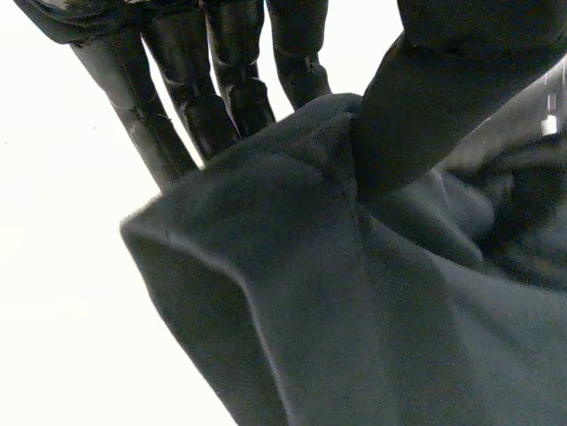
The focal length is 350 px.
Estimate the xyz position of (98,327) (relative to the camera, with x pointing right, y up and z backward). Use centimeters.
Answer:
(-32.3, -19.5, -60.1)

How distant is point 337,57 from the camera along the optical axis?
30.81 inches

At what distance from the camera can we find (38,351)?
1.865ft

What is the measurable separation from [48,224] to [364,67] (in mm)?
721

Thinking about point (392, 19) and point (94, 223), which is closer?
point (94, 223)

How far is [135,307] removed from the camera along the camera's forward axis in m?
0.622

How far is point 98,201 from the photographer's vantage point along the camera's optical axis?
60.1 cm

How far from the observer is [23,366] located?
56.1 centimetres

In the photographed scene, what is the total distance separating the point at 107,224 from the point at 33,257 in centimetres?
12.3

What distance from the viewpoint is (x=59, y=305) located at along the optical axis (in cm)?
57.9

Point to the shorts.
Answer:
(354, 311)

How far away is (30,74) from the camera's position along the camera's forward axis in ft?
1.838

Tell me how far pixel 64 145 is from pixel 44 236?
0.154 m

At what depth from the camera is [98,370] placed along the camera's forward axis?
600 millimetres

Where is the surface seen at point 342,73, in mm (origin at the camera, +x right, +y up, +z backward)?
(132, 323, -786)

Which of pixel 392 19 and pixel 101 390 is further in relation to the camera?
pixel 392 19

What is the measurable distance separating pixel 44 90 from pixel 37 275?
0.999 feet
